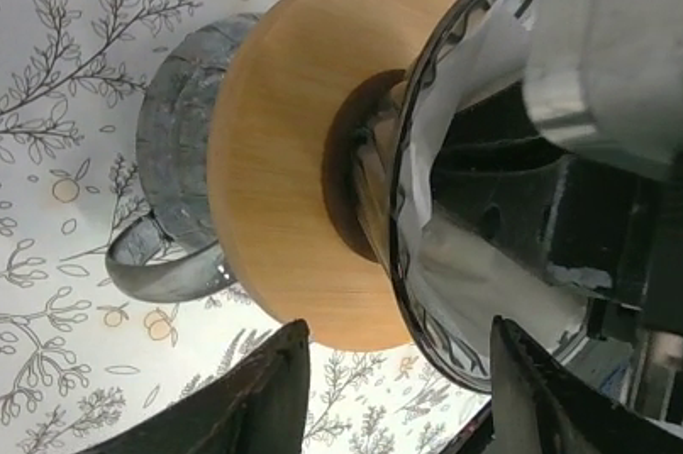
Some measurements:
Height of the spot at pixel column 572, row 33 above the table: 0.229 m
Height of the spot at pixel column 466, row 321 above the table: 0.163 m
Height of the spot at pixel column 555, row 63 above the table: 0.227 m
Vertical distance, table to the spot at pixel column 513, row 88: 0.166 m
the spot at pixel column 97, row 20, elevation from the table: 0.000 m
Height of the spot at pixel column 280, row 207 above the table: 0.111 m
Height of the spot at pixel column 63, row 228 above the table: 0.000 m
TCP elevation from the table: 0.161 m
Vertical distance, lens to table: 0.269 m
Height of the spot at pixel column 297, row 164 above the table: 0.112 m
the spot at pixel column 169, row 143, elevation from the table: 0.023 m
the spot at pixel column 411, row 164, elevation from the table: 0.166 m
